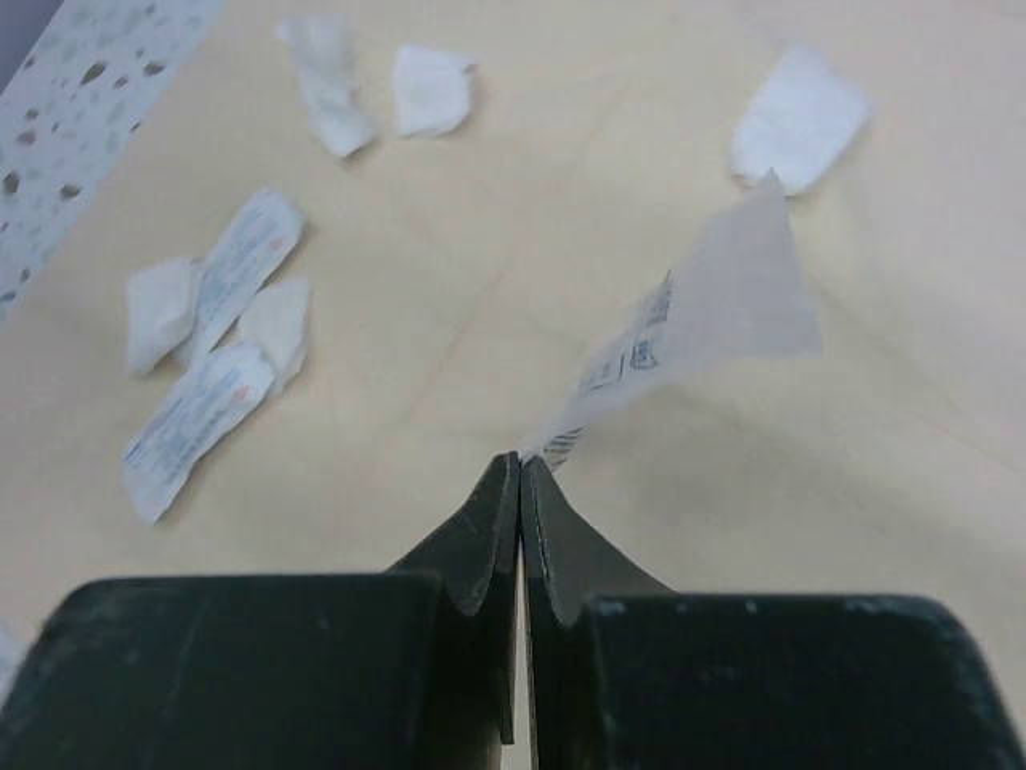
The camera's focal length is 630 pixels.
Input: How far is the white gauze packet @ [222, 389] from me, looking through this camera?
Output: 34.7 centimetres.
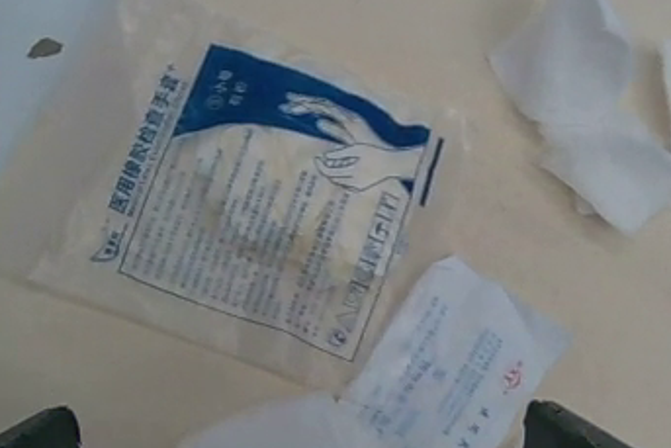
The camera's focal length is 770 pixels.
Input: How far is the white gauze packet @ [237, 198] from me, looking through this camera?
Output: 23.3 centimetres.
